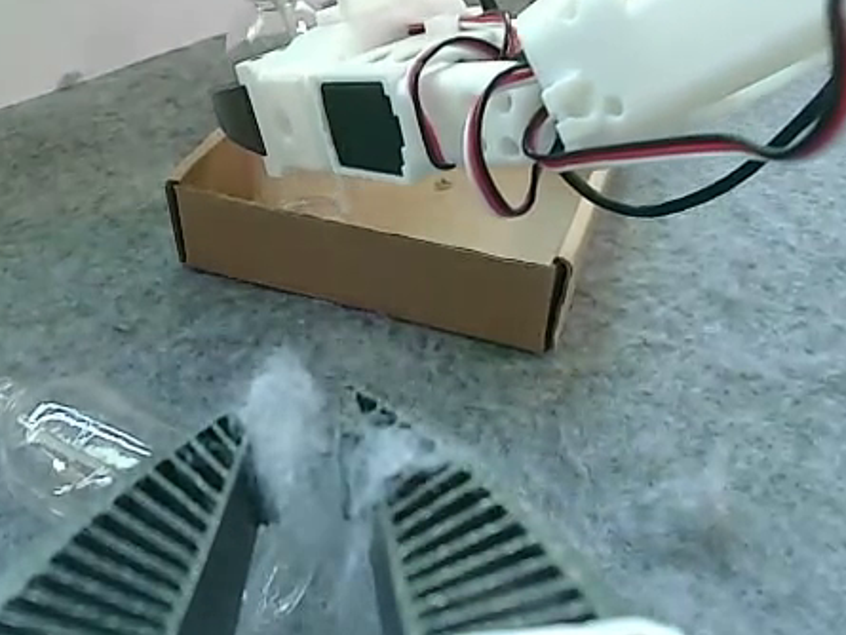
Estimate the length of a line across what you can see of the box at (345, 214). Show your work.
Physical size ~ 15.1 cm
Endpoints: (173, 173), (577, 271)
Size in the image = sqrt((577 - 173)**2 + (271 - 173)**2) = 416 px
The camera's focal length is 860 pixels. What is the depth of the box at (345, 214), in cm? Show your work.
Depth = focal length * physical size / size in the image = 860 * 15.1 / 416 = 31.2 cm
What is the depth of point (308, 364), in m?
0.30
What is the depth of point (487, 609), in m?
0.09
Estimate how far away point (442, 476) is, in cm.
10.9
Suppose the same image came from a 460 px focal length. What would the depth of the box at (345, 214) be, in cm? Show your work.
Depth = focal length * physical size / size in the image = 460 * 15.1 / 416 = 16.7 cm
